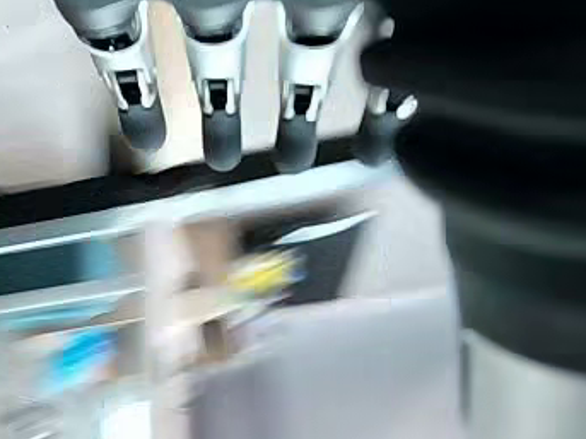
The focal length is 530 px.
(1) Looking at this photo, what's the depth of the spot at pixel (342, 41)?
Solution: ~14.8 centimeters.
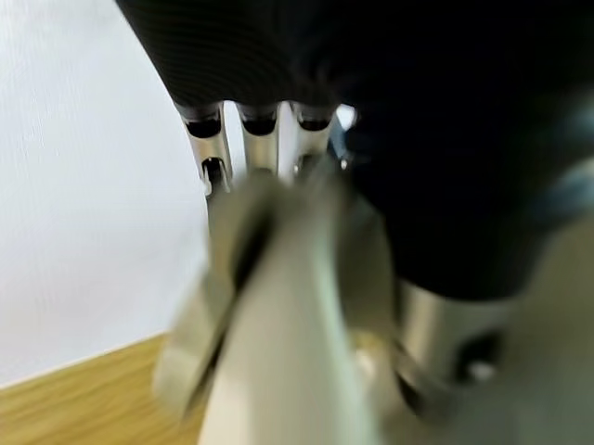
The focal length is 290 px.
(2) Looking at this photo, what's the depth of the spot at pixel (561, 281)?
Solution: ~11.7 centimeters.
